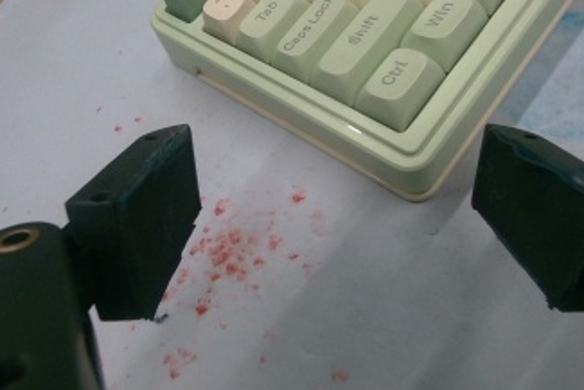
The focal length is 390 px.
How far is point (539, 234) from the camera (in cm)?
8.0
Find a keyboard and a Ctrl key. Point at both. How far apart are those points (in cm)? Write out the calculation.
Keyboard: at (372, 51), depth ≈ 11.8 cm
Ctrl key: at (401, 85), depth ≈ 10.9 cm
Offset across the image ≈ 1.4 cm
Depth offset = 11.8 − 10.9 = 0.9 cm
Straight-line distance = √(offset across the image² + depth offset²) = √(1.4² + 0.9²) = 1.7 cm
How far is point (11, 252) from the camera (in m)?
0.066
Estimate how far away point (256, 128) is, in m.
0.160
